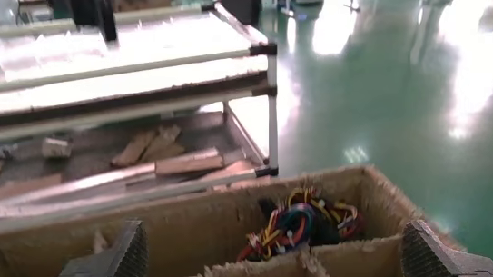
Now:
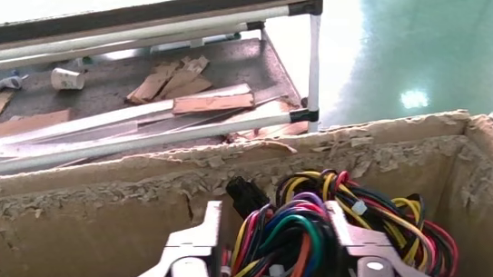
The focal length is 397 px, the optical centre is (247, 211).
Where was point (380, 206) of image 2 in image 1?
[328, 206]
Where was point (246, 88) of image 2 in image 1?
[215, 151]
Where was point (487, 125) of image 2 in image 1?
[372, 170]
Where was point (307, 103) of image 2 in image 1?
[268, 162]
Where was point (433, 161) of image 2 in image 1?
[350, 188]
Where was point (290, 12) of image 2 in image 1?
[252, 94]
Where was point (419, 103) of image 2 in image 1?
[357, 157]
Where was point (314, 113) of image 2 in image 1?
[275, 170]
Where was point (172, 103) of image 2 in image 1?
[154, 165]
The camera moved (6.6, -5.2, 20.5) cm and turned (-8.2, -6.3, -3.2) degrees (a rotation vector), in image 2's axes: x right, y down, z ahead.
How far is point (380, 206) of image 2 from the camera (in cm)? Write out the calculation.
In image 1: (328, 206)
Lens distortion: small
With the camera's turn undone = (328, 206) rotated by (8.2, 6.3, 3.2) degrees = (378, 154)
Shift in y = 154 - 206 = -52 px
Pixels from centre = 154 - 211 = -57 px
Depth = (focal length * move down - pixels from centre * move ahead) / shift = (397 * (-5.2) - (-57) * 20.5) / (-52) = (-2064.4 - (-1168.5)) / (-52) = -895.9 / (-52) = 17.2 cm
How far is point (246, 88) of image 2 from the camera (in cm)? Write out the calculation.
In image 1: (215, 151)
Lens distortion: small
With the camera's turn undone = (215, 151) rotated by (8.2, 6.3, 3.2) degrees = (264, 91)
Shift in x = 264 - 246 = 18 px
Pixels from centre = 264 - 247 = 17 px
Depth = (focal length * move right - pixels from centre * move ahead) / shift = (397 * 6.6 - 17 * 20.5) / 18 = (2620.2 - 348.5) / 18 = 2271.7 / 18 = 126.2 cm
